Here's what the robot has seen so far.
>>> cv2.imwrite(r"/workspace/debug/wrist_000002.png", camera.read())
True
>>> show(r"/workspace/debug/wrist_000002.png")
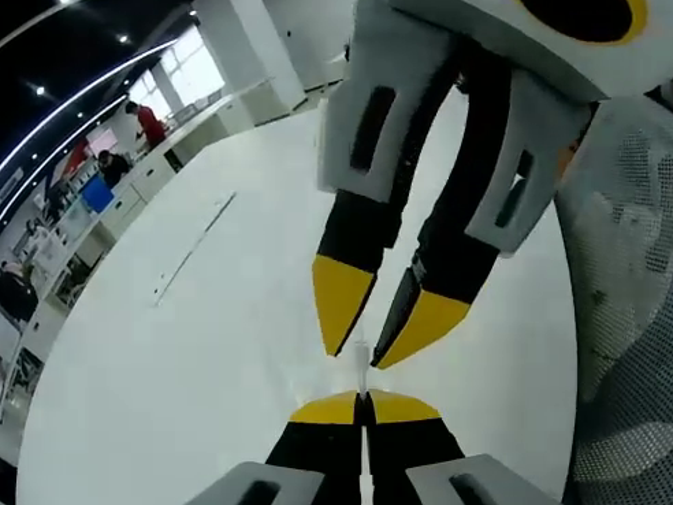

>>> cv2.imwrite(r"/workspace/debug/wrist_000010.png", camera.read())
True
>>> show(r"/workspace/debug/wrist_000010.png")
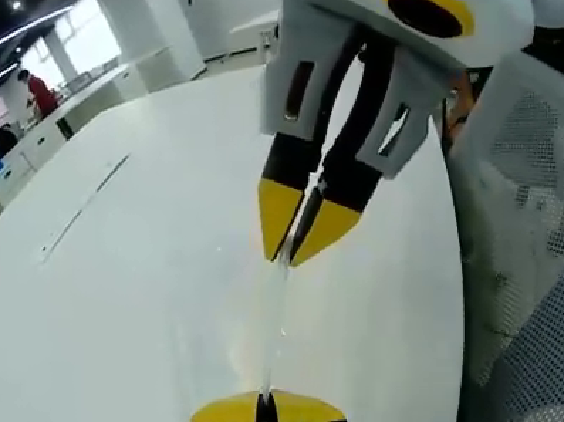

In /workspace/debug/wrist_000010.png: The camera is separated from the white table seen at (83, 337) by 26 cm.
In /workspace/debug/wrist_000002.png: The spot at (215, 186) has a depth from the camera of 70 cm.
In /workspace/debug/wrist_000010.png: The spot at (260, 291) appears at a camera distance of 26 cm.
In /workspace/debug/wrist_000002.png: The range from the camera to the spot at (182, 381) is 30 cm.
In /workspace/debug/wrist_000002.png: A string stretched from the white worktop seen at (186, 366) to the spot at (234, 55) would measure 473 cm.
